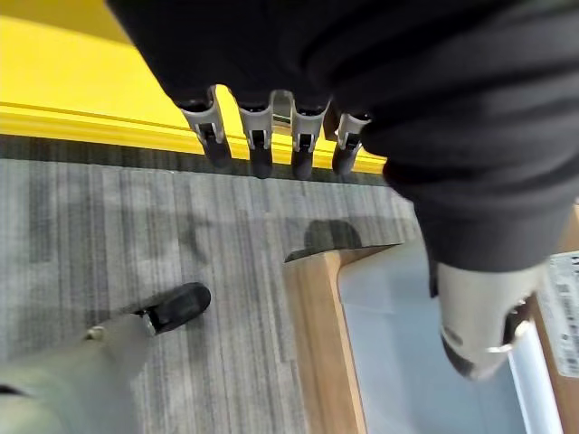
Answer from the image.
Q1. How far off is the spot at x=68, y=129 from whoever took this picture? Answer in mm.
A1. Approximately 410mm.

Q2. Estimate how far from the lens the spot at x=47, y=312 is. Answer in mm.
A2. It's roughly 488mm from the lens.

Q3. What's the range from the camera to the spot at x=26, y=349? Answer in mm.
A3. Close to 463mm.

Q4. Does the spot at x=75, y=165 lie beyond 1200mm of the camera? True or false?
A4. False.

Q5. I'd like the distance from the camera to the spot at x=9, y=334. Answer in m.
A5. 0.458m.

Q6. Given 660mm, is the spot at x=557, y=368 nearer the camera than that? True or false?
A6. True.

